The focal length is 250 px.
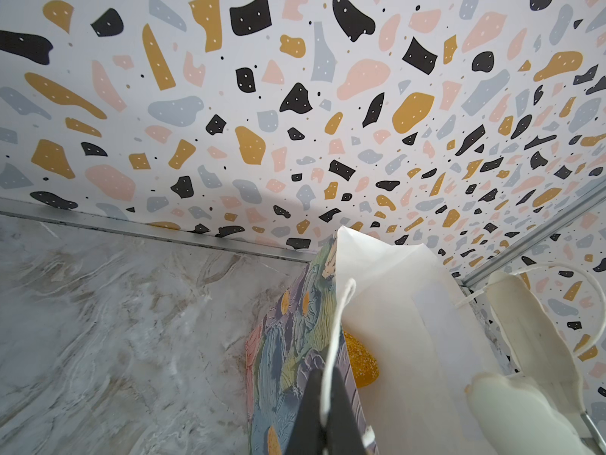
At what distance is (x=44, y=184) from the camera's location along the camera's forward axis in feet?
1.27

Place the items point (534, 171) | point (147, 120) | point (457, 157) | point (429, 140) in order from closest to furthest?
point (147, 120) < point (429, 140) < point (457, 157) < point (534, 171)

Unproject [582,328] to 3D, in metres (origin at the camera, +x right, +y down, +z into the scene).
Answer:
(0.722, 0.243, 0.588)

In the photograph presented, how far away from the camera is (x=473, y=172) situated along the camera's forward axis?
50.7 centimetres

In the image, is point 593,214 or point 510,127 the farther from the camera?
point 593,214

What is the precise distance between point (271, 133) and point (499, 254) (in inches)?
31.79

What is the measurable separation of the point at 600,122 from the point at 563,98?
13.8cm

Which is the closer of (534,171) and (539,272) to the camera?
(534,171)

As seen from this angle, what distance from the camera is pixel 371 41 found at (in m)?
0.32

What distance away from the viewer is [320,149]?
415 millimetres

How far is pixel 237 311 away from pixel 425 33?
0.45 metres

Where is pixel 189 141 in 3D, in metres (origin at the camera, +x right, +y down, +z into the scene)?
(-0.155, -0.111, 0.373)

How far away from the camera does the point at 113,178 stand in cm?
39.6

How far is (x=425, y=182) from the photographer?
19.98 inches

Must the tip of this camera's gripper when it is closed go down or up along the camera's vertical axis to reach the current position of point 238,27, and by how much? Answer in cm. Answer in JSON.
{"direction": "up", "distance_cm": 25.6}

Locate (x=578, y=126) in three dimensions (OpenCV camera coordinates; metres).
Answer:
(0.538, -0.184, 0.462)

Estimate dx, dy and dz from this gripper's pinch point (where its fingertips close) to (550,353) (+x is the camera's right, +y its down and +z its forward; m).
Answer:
(0.164, 0.025, 0.066)

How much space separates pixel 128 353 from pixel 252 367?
15.1cm

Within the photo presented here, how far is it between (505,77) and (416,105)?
0.14 m

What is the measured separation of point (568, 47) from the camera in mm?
358

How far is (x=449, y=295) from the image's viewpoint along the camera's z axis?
245 millimetres

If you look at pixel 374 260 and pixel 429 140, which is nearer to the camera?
pixel 374 260

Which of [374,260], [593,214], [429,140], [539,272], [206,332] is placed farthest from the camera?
[539,272]

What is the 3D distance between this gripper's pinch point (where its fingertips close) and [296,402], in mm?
126

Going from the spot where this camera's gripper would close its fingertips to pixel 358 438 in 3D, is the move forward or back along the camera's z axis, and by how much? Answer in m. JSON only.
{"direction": "back", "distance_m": 0.031}

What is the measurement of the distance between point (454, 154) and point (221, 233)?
0.47m

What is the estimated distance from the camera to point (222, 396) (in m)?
0.34
